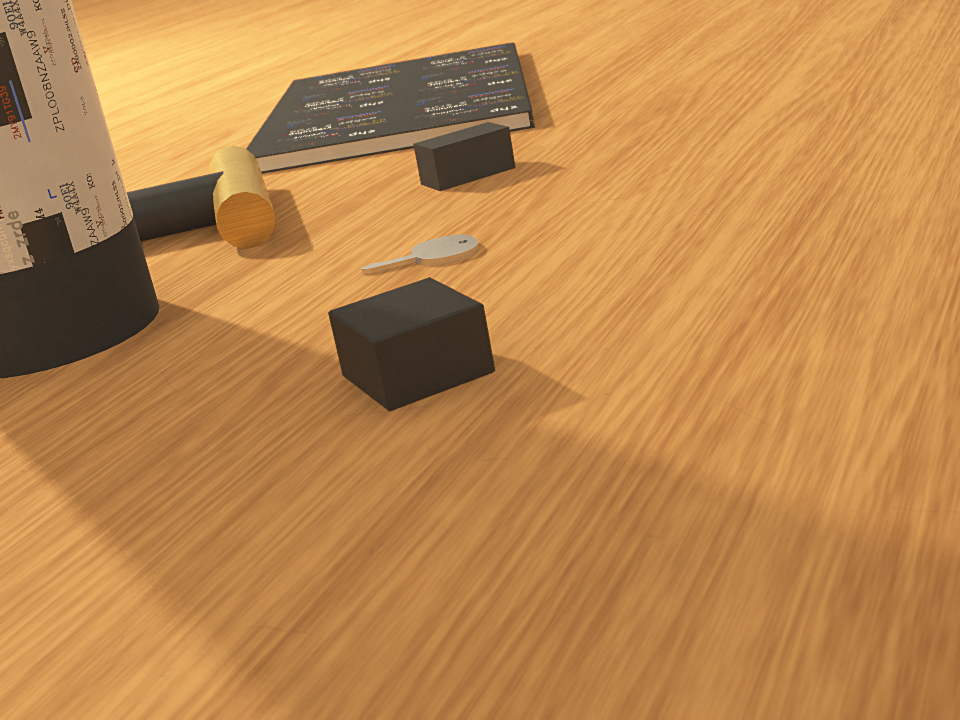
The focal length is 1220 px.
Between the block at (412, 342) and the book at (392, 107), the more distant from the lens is the book.
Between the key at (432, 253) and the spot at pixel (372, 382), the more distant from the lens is the key at (432, 253).
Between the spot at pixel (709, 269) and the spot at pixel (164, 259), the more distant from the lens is the spot at pixel (164, 259).
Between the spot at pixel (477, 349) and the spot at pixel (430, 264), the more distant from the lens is the spot at pixel (430, 264).
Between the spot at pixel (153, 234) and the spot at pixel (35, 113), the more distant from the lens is the spot at pixel (153, 234).
